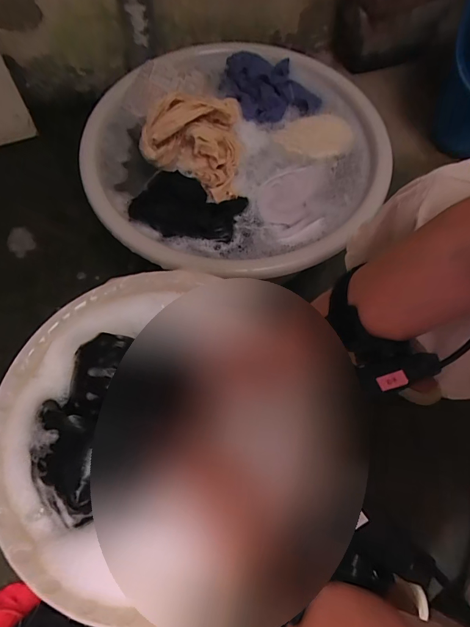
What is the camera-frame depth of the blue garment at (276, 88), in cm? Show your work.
Edges: (219, 84), (321, 101)
True span across the view ≈ 18.8 cm
Span in pixels = √((321 - 219)² + (101 - 84)²) = 103 px
Focal length ≈ 380 px
Depth = focal length × true span / span in pixels = 380 × 18.8 / 103 = 69.4 cm
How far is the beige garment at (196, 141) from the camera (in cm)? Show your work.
Edges: (211, 96), (211, 202)
True span across the view ≈ 16.7 cm
Span in pixels = 202 - 96 = 106 px
Depth = focal length × true span / span in pixels = 380 × 16.7 / 106 = 59.9 cm
